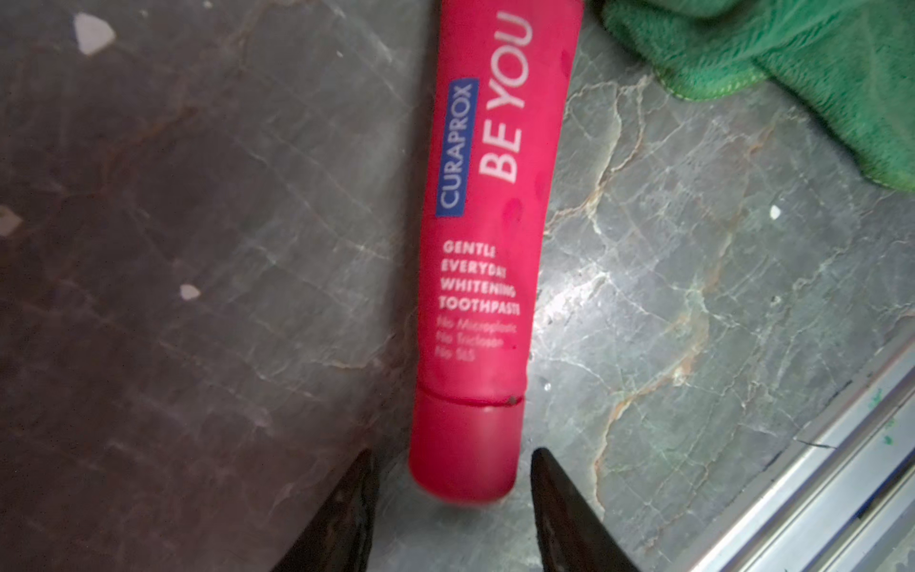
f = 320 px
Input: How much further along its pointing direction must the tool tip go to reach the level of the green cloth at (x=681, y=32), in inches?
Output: The green cloth at (x=681, y=32) is 2.1 inches ahead.
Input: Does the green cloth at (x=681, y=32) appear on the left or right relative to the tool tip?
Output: For the green cloth at (x=681, y=32), it's right.
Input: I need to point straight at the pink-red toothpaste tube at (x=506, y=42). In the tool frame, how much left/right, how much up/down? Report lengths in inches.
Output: Shift 0.5 inches right and 4.0 inches up.
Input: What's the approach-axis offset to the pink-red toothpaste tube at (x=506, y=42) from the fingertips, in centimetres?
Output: Roughly 3.1 centimetres.
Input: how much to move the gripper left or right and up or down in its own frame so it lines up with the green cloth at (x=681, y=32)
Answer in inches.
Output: Go 2.6 inches right and 4.2 inches up.
